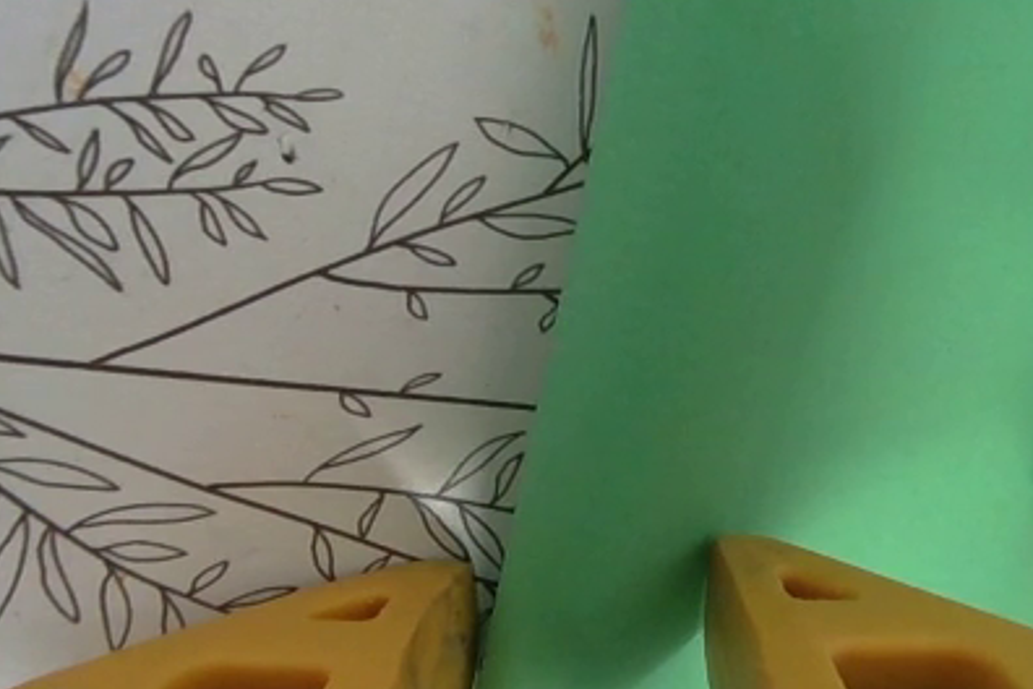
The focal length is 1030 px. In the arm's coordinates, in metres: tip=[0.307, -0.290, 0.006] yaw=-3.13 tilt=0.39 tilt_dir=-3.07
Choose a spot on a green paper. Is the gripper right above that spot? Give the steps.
Green paper: pixel (961, 56)
Where the gripper would land: (578, 594)
Gap right in the picture ≈ 0.035 m
Gap up in the picture ≈ 0.047 m
Picture right, in the arm's axes = (cos(yaw), sin(yaw)) = (cos(-3.13), sin(-3.13)) = (-1.000, -0.012)
Picture up, in the arm's axes = (-sin(yaw), cos(yaw)) = (0.012, -1.000)
Move = gap right × picture right + gap up × picture up = 0.035 × (-1.000, -0.012) + 0.047 × (0.012, -1.000) = (-0.034, -0.047) m
Target = tip + move = (0.307, -0.290) + (-0.034, -0.047) = (0.273, -0.337) m
Length of the move = √((-0.034)² + (-0.047)²) = 0.058 m
Lined up (within 0.02 m)? 0.058 ≥ 0.02, so no
